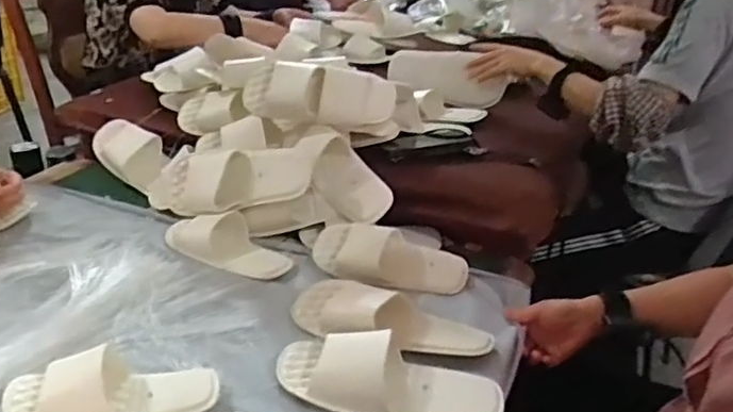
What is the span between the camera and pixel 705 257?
116.6 centimetres

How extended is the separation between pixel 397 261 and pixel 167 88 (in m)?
0.598

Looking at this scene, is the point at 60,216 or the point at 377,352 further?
the point at 60,216

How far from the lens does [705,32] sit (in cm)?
102.1

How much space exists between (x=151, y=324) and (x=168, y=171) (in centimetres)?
33.5

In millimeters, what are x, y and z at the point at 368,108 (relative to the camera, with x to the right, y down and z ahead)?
(3, -157, 1079)

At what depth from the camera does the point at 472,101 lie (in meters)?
1.295

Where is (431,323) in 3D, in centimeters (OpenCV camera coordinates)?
(8.5, 15.3, 87.0)

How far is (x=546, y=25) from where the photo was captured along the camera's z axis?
5.265ft

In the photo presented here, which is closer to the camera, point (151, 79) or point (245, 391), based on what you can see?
point (245, 391)

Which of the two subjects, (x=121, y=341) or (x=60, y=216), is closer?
(x=121, y=341)

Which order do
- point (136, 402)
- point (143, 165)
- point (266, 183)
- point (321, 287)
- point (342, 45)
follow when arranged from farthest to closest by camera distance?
point (342, 45) → point (143, 165) → point (266, 183) → point (321, 287) → point (136, 402)

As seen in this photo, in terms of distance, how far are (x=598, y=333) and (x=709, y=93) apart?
480 millimetres

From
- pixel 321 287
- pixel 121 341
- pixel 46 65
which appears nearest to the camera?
pixel 121 341

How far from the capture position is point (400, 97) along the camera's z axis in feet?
3.918

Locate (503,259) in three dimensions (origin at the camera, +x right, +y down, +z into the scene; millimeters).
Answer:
(206, 80, 1004)

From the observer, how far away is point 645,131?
1.077 meters

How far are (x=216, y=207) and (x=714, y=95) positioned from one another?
2.673ft

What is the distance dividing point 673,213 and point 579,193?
8.51 inches

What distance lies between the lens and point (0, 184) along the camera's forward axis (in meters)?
1.002

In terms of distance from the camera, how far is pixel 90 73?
1.672 metres

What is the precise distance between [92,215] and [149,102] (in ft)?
0.882

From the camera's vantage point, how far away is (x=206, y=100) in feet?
3.799
